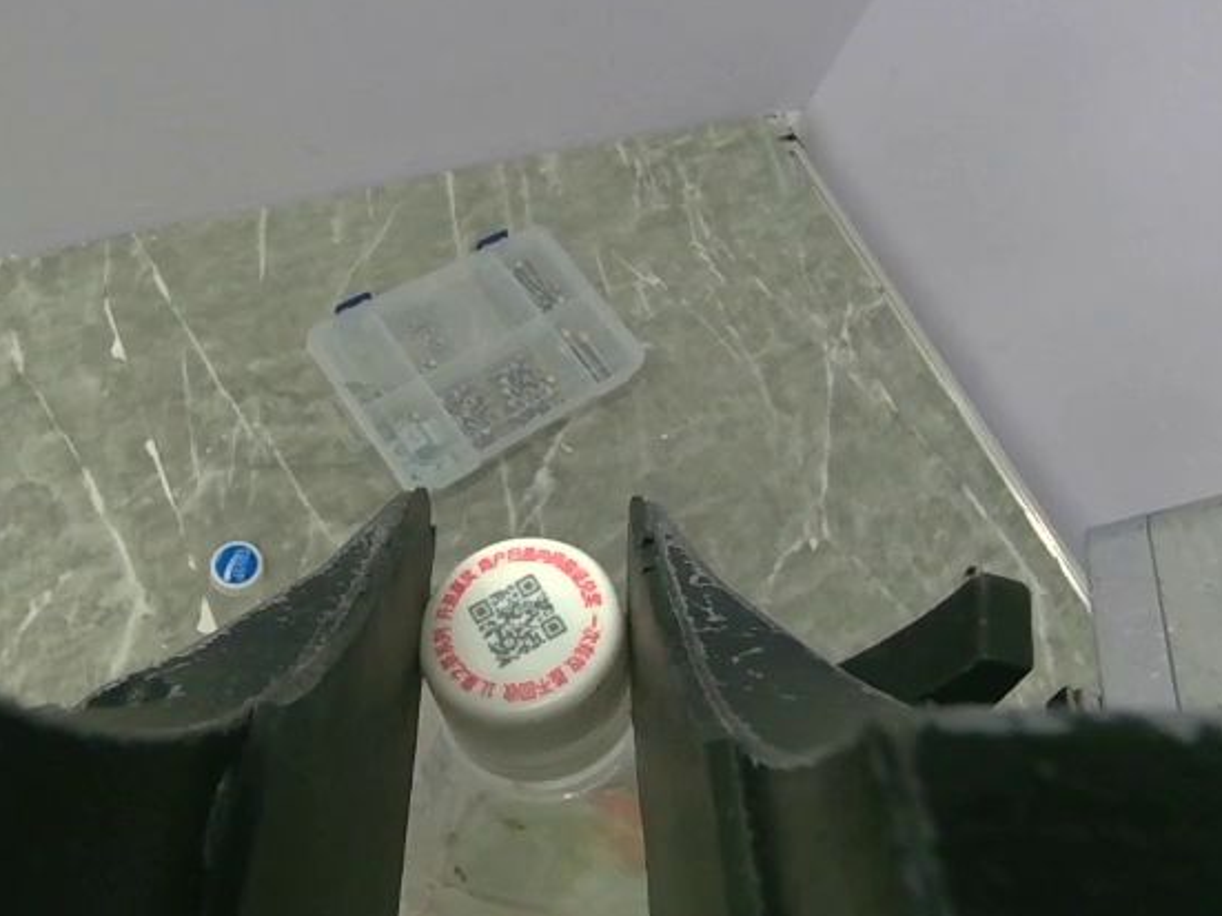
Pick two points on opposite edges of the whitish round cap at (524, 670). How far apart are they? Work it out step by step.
Physical size ≈ 3.2 cm
Edge pixels: (519, 539), (529, 781)
Apparent size = sqrt((529 - 519)^2 + (781 - 539)^2) = 242 px
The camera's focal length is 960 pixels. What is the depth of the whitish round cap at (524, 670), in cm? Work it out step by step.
Depth = focal length * physical size / apparent size = 960 * 3.2 / 242 = 12.7 cm
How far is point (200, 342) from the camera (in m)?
0.647
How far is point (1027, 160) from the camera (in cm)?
74.7
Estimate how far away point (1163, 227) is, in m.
0.672
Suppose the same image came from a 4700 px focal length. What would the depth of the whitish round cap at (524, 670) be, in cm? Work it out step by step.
Depth = focal length * physical size / apparent size = 4700 * 3.2 / 242 = 62.1 cm
